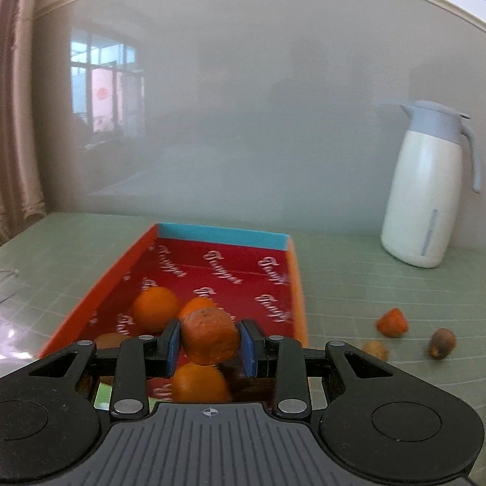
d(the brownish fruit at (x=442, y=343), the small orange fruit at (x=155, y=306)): 28 centimeters
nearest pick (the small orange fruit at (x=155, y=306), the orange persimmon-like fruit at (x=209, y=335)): The orange persimmon-like fruit
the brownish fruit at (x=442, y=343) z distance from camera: 20 centimeters
